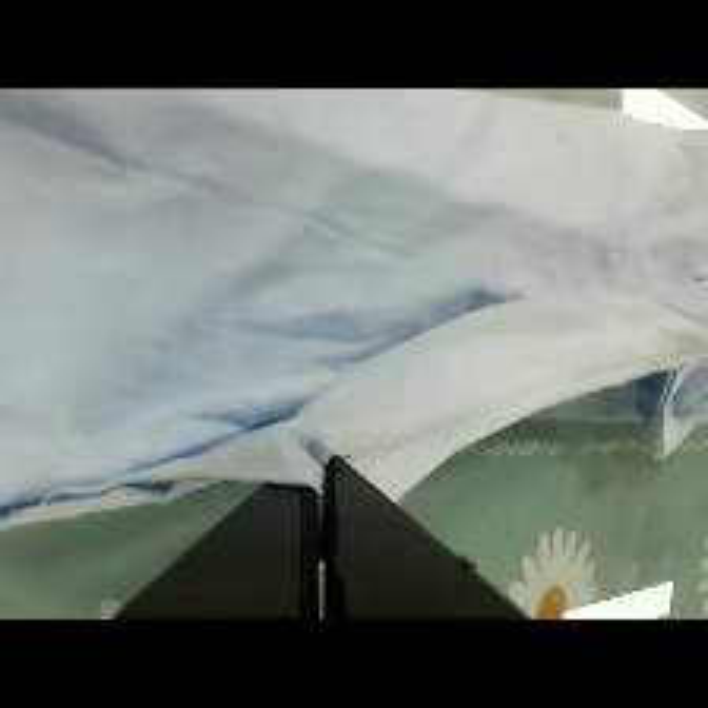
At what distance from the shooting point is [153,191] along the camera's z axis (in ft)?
0.978

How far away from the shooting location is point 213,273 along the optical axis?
316mm

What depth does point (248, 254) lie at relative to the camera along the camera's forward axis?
0.325 m

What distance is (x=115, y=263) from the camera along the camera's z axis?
0.290m

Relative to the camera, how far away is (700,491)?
66.3 centimetres

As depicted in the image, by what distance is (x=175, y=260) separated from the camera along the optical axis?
30.6cm

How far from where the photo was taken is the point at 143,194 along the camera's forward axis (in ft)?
0.970

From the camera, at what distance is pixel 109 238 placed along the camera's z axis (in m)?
0.287
